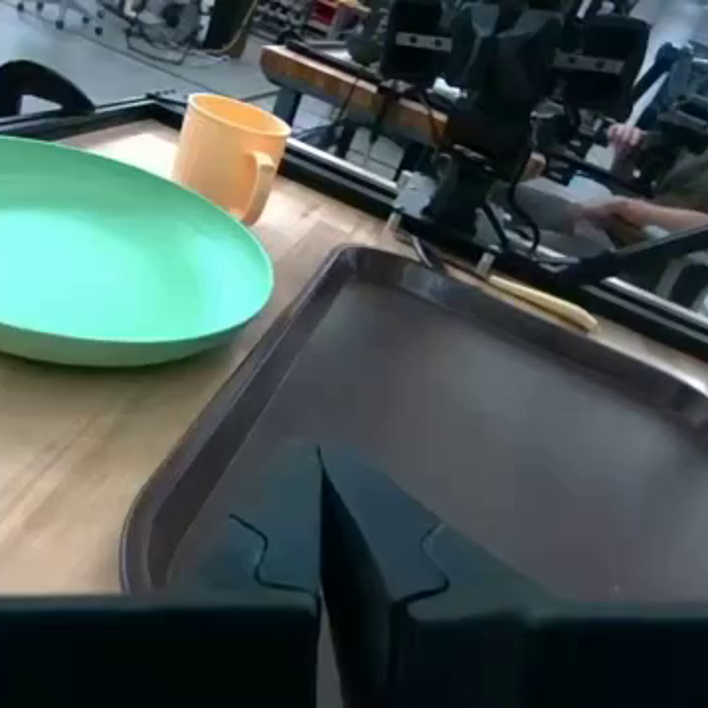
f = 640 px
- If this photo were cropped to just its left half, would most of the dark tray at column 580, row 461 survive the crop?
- no
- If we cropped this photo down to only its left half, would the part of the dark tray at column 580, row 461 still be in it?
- no
